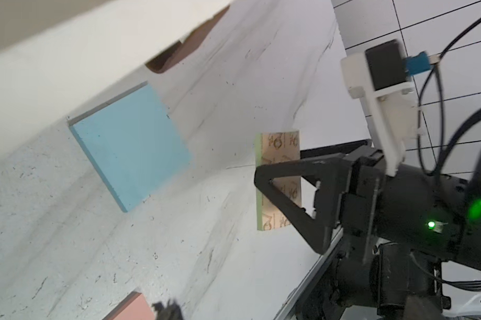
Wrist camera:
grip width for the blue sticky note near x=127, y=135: 8 cm.
